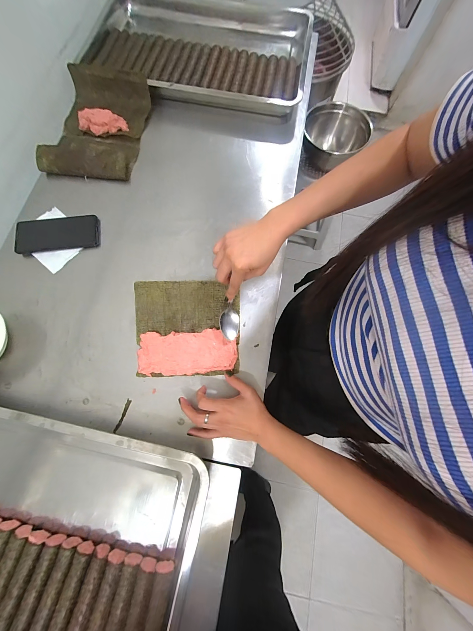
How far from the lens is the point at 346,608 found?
2.938 feet

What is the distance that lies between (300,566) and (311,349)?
1.138 meters

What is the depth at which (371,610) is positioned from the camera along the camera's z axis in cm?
88.8

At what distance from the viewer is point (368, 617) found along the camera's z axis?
0.883m

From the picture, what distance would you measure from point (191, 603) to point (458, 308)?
53.5cm

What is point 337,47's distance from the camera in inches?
34.41

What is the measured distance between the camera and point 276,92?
1.969ft

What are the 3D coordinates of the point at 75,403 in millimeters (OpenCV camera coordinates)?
(-289, 158, 409)

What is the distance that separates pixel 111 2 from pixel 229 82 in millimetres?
458

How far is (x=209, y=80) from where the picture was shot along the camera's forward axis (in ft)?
2.016

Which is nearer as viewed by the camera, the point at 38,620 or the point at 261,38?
the point at 38,620

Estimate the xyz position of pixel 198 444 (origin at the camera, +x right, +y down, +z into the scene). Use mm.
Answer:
(-67, 226, 399)

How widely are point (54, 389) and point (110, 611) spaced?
1.096 ft

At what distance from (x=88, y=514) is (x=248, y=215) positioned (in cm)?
63.8

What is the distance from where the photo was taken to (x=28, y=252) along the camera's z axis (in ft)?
1.586

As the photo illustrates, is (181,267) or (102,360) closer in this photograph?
(102,360)

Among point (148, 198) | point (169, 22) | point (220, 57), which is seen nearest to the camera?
point (148, 198)

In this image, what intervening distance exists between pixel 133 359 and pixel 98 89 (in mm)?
703

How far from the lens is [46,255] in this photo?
48.5cm

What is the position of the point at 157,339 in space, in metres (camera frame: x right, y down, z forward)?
(-0.151, 0.045, 0.434)

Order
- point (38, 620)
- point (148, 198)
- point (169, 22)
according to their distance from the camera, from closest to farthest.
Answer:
point (38, 620) → point (148, 198) → point (169, 22)

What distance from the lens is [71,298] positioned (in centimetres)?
46.2

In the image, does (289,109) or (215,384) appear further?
(289,109)
